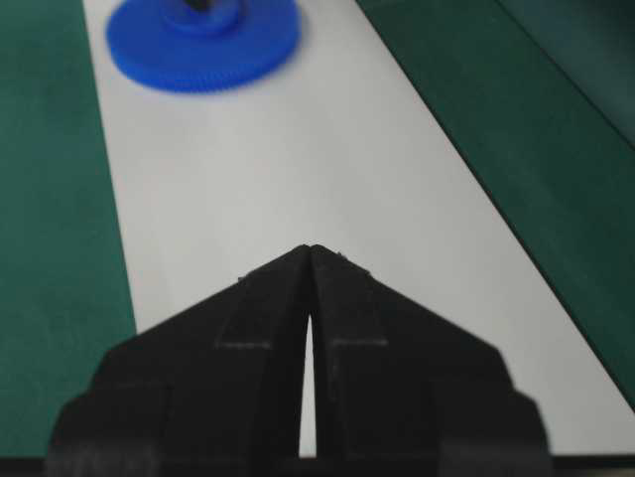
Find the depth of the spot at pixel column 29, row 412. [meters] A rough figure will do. 0.28 m.
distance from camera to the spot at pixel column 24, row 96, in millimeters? 409 mm.
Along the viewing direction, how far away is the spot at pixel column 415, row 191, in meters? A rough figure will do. 0.35 m.
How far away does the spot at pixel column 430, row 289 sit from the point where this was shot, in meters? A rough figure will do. 0.31 m.
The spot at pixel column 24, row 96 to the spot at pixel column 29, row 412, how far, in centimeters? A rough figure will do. 22 cm.
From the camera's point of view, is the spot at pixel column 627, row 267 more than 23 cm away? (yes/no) Yes.
